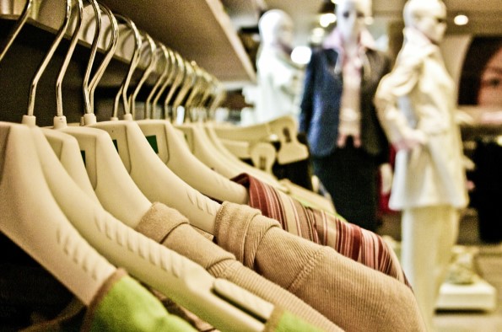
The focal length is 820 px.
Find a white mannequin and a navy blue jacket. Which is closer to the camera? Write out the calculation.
White mannequin: at (277, 68), depth ≈ 396.6 cm
Navy blue jacket: at (330, 104), depth ≈ 349.7 cm
Depths: 349.7 < 396.6
Answer: navy blue jacket
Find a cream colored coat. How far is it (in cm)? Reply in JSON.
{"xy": [426, 115], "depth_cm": 361.1}
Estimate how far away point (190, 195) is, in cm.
183.4
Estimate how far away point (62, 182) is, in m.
1.724
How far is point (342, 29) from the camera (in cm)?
355.0
